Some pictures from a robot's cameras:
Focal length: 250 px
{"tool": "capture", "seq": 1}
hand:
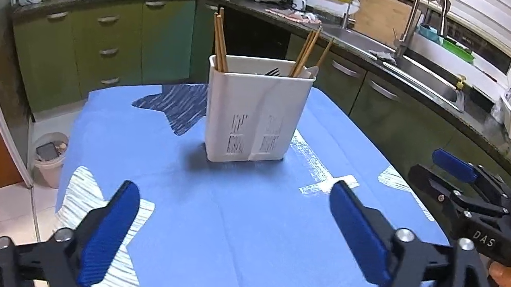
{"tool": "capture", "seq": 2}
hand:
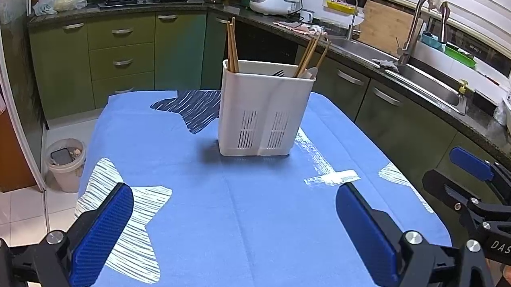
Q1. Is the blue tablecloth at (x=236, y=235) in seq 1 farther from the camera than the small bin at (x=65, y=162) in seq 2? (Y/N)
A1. N

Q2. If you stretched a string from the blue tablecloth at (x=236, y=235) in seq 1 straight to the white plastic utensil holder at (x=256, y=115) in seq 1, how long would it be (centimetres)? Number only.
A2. 16.3

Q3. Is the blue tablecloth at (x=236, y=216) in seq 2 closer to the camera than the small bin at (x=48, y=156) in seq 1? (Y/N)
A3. Y

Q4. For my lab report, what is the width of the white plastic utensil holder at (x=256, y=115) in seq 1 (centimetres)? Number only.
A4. 13.6

